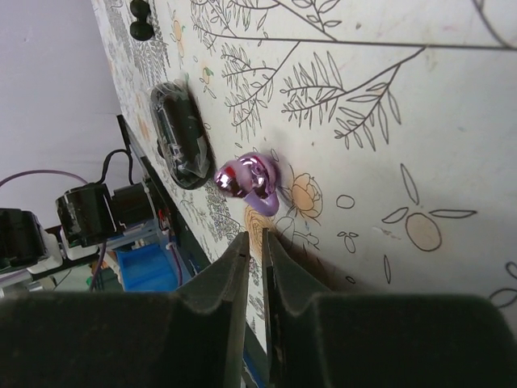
### need to line the fingers up with the small black earbud seen at 140,30, which way, left or right?
left

### What's the camera depth reading for the small black earbud seen at 140,30?
22.4 cm

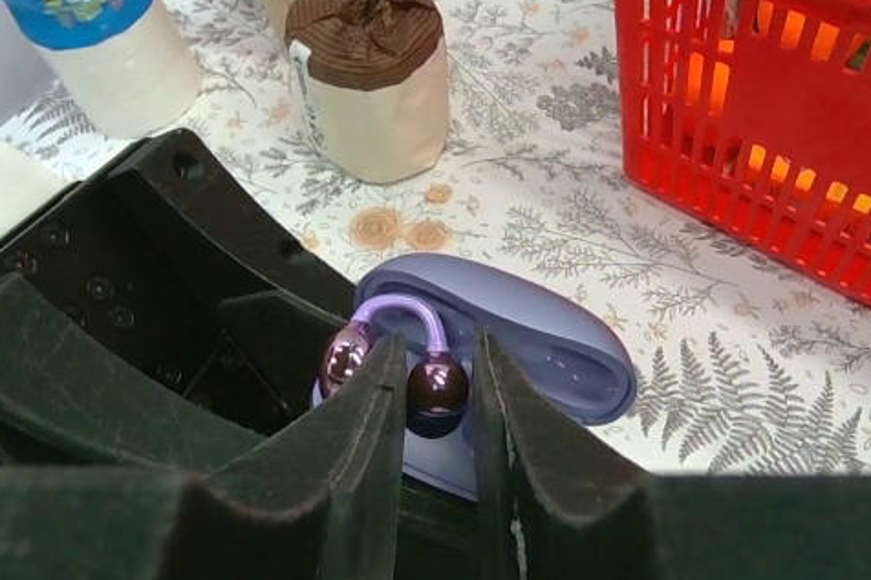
### need to line the fingers up with the charging case seen at 573,357, which way, left or right?
right

### What's the camera depth reading for the charging case seen at 573,357?
14.9 cm

